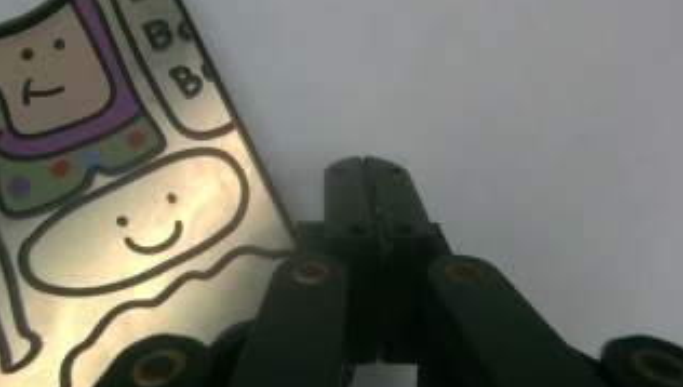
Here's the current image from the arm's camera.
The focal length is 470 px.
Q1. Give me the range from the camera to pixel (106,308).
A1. About 9.0 centimeters

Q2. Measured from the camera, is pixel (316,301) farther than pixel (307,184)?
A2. No

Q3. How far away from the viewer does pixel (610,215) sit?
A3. About 12.7 centimeters

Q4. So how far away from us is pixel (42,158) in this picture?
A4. About 9.4 centimeters

